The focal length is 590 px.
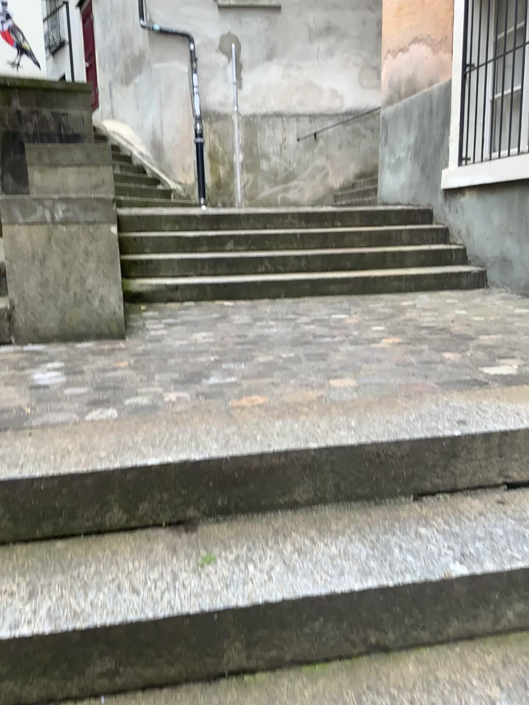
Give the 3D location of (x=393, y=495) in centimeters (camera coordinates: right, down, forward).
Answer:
(34, 39, 152)

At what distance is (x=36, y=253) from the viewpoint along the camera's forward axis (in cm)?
264

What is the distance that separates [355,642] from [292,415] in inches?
25.8

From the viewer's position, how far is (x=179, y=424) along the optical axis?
1.67m

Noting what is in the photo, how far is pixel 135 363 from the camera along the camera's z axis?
2383mm

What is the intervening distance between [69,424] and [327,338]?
146 centimetres

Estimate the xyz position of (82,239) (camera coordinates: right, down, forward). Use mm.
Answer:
(-821, -478, 2678)

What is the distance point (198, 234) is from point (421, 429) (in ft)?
11.6

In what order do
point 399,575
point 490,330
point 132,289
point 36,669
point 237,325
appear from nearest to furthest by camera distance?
point 36,669
point 399,575
point 490,330
point 237,325
point 132,289

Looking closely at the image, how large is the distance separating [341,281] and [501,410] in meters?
2.79

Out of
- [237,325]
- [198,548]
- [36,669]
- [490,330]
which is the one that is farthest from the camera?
[237,325]

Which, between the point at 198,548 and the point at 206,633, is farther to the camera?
the point at 198,548

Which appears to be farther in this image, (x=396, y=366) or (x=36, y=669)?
(x=396, y=366)

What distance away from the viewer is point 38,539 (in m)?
1.38

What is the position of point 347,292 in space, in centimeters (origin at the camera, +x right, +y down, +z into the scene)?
(61, -38, 428)

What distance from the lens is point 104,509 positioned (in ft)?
4.50

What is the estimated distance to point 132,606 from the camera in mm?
1147

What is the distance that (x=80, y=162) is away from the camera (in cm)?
364

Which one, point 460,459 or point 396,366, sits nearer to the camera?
point 460,459

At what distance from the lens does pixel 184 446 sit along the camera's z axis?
4.97 feet

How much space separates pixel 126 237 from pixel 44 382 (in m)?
2.76

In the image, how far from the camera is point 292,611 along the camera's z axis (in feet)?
3.81

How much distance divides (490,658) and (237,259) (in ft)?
12.0
